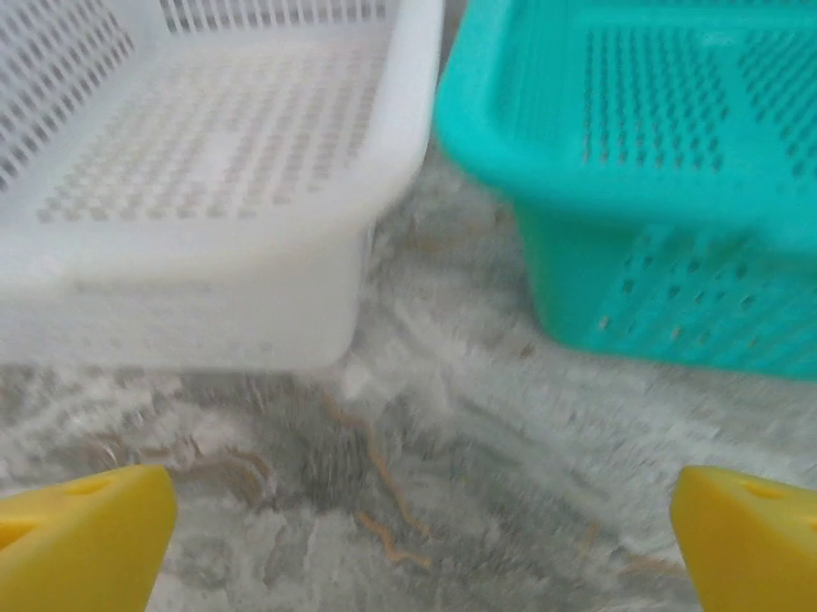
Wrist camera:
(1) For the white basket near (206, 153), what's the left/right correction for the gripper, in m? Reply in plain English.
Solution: The left/right gap between the gripper fingers and the white basket near (206, 153) measures 0.123 metres to the left.
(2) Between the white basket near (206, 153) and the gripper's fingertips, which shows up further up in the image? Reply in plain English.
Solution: The white basket near (206, 153) is further up in the image.
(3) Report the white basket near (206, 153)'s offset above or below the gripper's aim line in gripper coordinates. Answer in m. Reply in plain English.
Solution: The TCP, moving up or down in the gripper frame to center on the white basket near (206, 153), needs to go 0.028 metres up.
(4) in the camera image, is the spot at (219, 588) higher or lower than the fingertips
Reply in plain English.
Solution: The spot at (219, 588) is lower in the camera image.
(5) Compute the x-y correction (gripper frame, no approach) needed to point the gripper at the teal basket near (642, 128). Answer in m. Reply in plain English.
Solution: To center the teal basket near (642, 128) on the tool axis, the gripper moves 0.119 metres to the right and 0.043 metres up.
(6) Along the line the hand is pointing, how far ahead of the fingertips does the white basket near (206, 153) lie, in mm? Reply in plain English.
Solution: The approach depth from the fingertips to the white basket near (206, 153) is about 224 millimetres.
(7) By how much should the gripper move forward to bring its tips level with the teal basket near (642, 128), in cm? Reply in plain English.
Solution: Along the gripper's pointing direction, the teal basket near (642, 128) lies ahead of the fingertips by 21.6 centimetres.
